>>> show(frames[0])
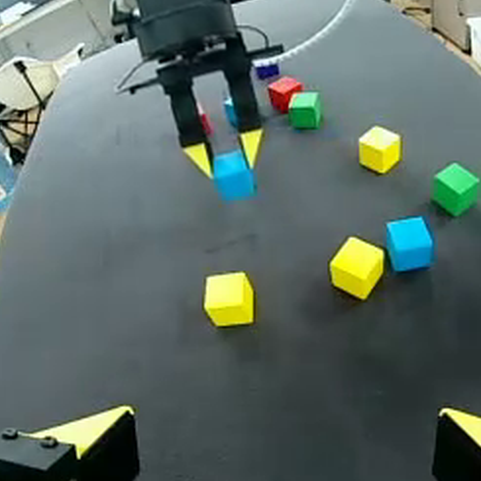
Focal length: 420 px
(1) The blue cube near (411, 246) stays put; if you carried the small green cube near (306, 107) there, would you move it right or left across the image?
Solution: right
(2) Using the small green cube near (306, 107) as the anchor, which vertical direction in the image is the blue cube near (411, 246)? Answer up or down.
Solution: down
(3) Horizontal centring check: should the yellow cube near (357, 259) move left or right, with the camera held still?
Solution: left
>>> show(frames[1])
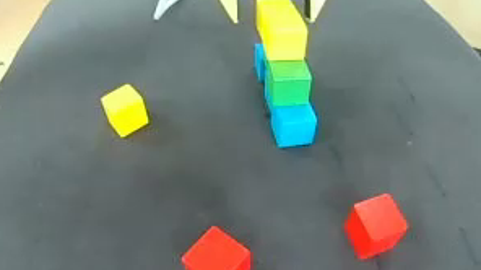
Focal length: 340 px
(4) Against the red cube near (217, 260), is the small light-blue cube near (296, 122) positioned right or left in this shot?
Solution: right
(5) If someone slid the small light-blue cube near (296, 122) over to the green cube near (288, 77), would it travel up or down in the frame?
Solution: up
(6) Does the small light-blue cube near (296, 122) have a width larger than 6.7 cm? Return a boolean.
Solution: false
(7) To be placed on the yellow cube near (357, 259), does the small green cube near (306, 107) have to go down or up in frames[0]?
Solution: down
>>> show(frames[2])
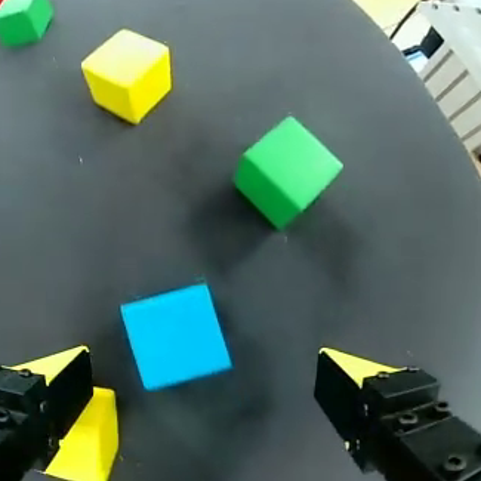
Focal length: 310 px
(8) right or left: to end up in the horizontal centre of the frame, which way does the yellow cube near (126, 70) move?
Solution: right
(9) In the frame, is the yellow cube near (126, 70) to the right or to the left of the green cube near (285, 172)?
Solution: left
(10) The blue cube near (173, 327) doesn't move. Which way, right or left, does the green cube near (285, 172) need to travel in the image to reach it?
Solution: left
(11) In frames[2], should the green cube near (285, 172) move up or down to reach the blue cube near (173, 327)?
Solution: down
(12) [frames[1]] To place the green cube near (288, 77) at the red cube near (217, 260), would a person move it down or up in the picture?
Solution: down
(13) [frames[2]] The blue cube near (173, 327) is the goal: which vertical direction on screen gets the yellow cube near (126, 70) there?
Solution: down
